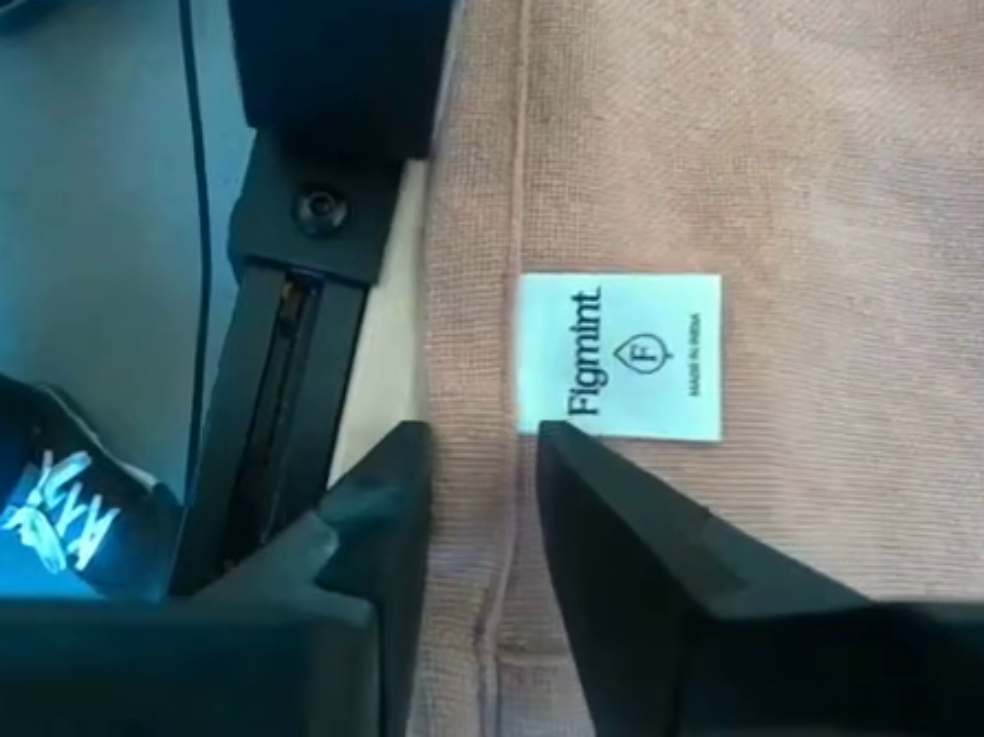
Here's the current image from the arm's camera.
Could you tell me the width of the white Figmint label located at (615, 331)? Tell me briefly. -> The width of the white Figmint label located at (615, 331) is 1.4 inches.
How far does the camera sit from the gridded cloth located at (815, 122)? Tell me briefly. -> The camera is separated from the gridded cloth located at (815, 122) by 5.3 inches.
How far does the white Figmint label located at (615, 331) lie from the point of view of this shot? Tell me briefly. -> The depth of the white Figmint label located at (615, 331) is 4.7 inches.
